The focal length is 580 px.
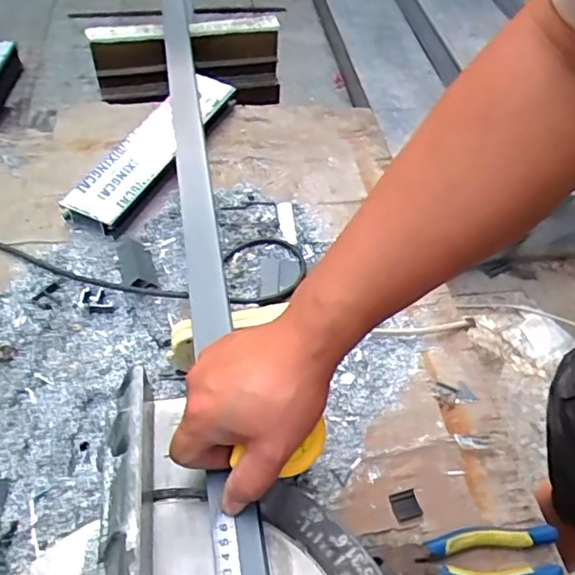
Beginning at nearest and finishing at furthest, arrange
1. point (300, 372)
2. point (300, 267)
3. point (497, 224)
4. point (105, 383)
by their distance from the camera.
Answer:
point (497, 224), point (300, 372), point (105, 383), point (300, 267)

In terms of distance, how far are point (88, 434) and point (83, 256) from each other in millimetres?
249

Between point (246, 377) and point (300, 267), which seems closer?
point (246, 377)

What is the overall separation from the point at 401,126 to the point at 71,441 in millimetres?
1787

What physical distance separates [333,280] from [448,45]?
7.263 ft

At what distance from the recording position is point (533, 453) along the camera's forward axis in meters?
1.352

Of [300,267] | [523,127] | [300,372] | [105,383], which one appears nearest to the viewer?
[523,127]

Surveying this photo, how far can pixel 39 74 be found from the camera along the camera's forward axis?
2.473 m

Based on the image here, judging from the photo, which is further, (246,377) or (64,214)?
(64,214)

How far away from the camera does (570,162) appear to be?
331mm

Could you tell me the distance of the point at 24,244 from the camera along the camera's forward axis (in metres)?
0.729

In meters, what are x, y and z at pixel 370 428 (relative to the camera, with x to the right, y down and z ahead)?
(0.086, 0.146, 0.596)

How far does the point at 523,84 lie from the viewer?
0.317 meters

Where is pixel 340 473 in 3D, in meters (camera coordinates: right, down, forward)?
(0.052, 0.183, 0.564)

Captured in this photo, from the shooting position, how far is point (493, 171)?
1.109ft

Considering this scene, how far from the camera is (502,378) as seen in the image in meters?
1.470

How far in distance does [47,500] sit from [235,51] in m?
0.792

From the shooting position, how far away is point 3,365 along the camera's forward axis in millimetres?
606

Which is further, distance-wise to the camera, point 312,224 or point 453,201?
point 312,224

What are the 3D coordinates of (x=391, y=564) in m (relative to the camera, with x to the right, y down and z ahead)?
(0.091, 0.241, 0.502)

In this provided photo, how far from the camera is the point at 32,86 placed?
2.419 metres

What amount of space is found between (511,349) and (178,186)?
1.079m

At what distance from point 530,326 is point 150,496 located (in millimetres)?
1326
